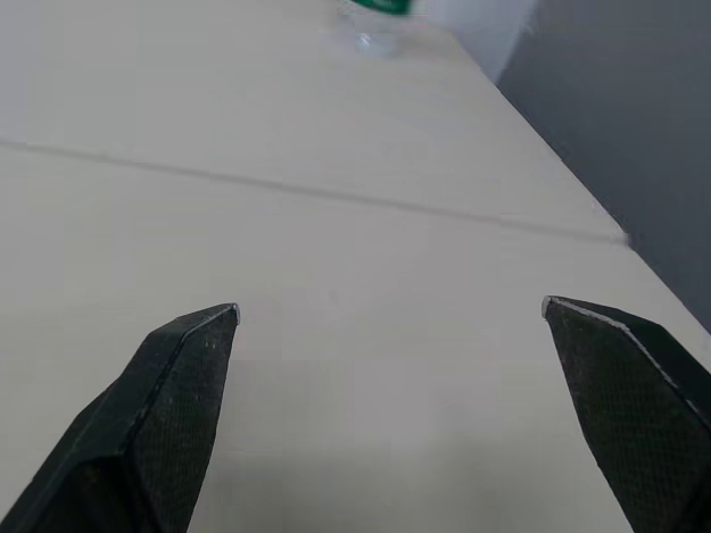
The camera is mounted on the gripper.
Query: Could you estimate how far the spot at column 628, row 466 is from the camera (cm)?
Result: 7 centimetres.
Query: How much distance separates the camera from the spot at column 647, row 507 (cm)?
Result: Close to 7 centimetres.
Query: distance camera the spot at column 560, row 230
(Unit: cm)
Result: That's 26 centimetres.
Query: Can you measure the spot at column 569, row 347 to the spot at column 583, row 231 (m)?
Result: The distance is about 0.20 metres.
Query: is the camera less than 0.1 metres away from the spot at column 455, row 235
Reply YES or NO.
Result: NO
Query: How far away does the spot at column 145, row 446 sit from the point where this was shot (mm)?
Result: About 60 millimetres from the camera.
